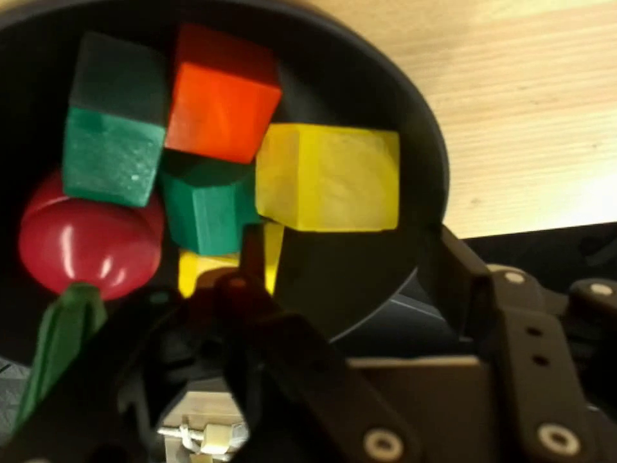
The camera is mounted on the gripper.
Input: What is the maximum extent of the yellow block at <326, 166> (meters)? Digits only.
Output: 0.051
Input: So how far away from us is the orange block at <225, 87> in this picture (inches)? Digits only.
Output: 5.8
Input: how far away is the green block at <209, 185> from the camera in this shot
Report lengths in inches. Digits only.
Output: 6.9
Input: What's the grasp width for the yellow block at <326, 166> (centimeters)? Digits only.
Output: 3.4
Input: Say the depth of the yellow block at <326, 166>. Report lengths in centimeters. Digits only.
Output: 15.4
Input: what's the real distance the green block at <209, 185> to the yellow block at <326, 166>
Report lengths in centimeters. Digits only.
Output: 4.6
